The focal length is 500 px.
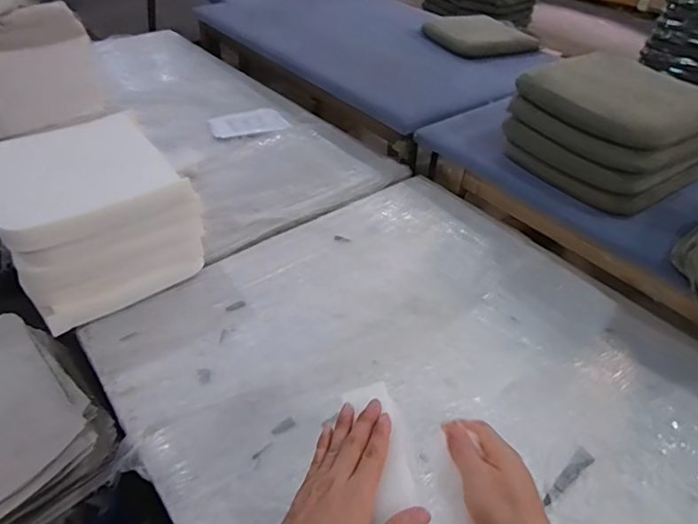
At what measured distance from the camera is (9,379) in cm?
108.4

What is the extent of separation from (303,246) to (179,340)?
46.3 centimetres

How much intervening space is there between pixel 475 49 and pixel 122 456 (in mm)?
2071

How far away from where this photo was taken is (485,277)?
1.363 meters

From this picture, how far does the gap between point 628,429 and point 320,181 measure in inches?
43.42

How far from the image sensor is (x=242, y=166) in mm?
1710

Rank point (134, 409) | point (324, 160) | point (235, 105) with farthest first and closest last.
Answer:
point (235, 105) > point (324, 160) > point (134, 409)

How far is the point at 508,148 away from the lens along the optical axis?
5.239ft

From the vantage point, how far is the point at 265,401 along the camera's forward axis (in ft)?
3.393

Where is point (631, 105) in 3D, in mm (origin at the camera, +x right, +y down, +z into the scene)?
(706, -392, 1329)

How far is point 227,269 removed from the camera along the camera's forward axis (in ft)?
4.404

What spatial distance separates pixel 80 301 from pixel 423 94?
5.694ft

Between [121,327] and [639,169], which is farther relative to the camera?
[639,169]

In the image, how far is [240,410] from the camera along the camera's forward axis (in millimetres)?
1020

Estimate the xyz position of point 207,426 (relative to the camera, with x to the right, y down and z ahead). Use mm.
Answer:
(-294, 339, 991)

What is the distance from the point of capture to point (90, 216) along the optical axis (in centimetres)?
108.5

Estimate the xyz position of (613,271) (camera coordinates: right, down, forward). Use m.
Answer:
(0.703, 0.028, 1.397)

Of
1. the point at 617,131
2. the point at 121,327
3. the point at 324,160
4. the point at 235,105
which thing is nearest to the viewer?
the point at 121,327

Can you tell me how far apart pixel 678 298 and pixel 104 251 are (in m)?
1.390

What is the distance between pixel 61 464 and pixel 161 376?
10.75 inches

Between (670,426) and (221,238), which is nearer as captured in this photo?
(670,426)

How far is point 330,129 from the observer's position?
6.600 feet

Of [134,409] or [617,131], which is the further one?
[617,131]
